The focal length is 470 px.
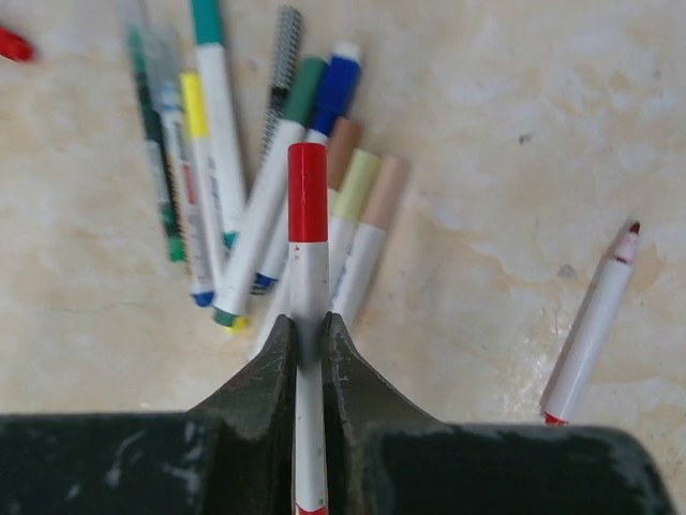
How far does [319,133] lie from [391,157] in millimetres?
32

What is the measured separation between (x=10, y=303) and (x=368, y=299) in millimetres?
201

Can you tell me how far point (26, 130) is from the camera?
0.797 ft

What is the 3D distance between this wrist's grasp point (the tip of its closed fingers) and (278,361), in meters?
0.048

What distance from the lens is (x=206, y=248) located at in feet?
0.700

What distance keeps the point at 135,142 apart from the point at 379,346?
158 mm

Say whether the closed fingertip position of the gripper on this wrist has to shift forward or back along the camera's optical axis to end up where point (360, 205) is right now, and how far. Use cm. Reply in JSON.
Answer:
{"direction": "forward", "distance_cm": 5.3}

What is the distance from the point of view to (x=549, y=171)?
193 millimetres

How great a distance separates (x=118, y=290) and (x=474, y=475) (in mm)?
239

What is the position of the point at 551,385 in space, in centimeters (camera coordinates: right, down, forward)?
(8.7, 5.4, 19.6)

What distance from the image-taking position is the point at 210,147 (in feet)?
0.696

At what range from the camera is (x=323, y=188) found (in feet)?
0.474

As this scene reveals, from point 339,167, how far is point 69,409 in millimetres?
195

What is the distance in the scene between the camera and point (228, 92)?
0.210 m

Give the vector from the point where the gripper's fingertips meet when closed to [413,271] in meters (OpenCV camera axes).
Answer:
(0.040, -0.015, 0.057)

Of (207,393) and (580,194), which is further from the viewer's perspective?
(207,393)

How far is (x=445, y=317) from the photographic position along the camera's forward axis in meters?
0.203

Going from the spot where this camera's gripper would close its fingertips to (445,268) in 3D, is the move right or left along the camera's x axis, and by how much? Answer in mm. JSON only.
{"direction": "right", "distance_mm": 54}

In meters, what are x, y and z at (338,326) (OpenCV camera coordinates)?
(-0.001, 0.019, 0.129)

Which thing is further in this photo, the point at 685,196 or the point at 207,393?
the point at 207,393

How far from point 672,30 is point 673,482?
0.584 ft

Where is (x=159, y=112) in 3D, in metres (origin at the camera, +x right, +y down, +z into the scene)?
(-0.088, -0.070, 0.219)

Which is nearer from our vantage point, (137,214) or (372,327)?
(372,327)

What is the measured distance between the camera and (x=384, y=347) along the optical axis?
20.9cm

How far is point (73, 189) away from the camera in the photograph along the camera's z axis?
238 millimetres
